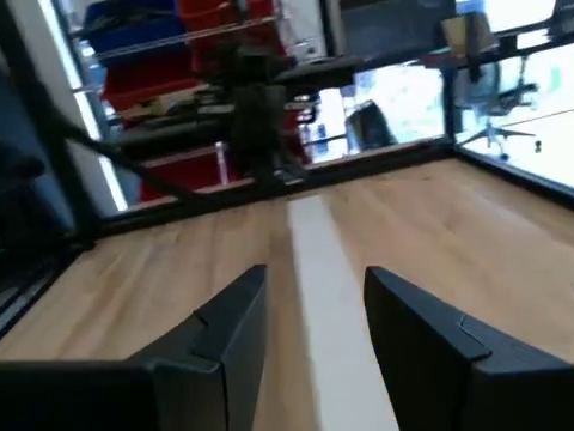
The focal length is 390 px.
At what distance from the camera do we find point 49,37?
1.812 m

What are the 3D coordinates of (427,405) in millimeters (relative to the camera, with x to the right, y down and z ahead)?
(26, 35, 71)

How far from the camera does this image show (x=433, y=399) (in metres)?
0.069

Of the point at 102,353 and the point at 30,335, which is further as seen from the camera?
the point at 30,335

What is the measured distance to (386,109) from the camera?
270.4 centimetres

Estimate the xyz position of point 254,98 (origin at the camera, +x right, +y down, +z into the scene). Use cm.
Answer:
(-4.6, -16.4, 54.4)

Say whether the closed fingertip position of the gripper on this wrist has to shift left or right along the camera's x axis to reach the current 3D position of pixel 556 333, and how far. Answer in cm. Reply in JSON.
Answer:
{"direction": "right", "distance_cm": 20.3}

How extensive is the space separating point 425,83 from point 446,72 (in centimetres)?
24.4

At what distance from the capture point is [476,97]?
2241mm

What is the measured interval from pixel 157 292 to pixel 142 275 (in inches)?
2.61

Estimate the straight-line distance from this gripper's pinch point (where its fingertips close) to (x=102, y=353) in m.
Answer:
0.379

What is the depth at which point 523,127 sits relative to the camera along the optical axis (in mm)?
2382

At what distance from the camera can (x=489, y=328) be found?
0.227ft

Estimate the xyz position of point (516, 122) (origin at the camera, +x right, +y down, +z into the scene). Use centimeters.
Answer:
(140.2, -56.8, 236.7)

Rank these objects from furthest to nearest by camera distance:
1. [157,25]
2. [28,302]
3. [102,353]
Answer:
1. [157,25]
2. [28,302]
3. [102,353]

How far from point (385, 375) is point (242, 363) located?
0.040 meters

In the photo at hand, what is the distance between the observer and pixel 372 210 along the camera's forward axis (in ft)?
1.952

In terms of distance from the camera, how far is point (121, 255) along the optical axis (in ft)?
2.092

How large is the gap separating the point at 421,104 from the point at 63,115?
244.8cm

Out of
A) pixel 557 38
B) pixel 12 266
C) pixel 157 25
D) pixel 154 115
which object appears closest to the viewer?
pixel 12 266

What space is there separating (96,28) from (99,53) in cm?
10.0

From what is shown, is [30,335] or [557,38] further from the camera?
[557,38]

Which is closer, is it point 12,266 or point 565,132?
point 12,266

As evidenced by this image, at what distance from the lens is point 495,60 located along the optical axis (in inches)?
79.39

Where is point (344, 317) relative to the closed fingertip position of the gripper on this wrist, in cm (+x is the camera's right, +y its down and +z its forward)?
(4.6, 7.8, 25.9)

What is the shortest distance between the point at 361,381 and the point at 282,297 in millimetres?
154

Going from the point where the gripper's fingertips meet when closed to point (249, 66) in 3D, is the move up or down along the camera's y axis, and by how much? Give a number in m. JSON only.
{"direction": "up", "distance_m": 0.243}
